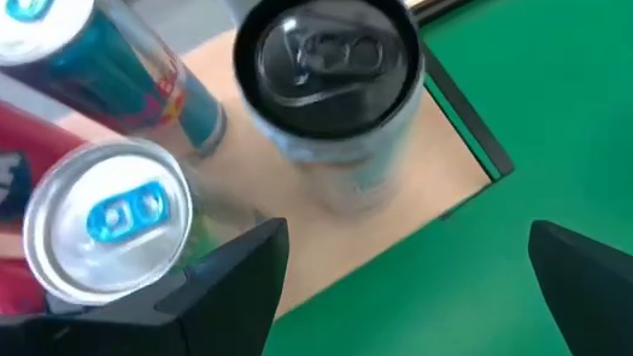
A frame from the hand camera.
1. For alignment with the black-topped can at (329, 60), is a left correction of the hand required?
yes
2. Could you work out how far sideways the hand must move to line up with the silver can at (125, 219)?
left: 8.8 centimeters
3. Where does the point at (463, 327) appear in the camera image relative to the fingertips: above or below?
below
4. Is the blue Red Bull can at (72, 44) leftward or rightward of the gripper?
left
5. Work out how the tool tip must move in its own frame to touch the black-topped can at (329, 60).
left: 2.3 centimeters, then up: 4.6 centimeters, then forward: 1.9 centimeters
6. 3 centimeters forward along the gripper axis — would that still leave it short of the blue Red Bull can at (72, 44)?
yes
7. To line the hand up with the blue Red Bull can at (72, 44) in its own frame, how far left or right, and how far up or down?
left: 11.9 centimeters, then up: 5.0 centimeters
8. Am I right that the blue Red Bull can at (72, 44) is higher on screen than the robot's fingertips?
yes
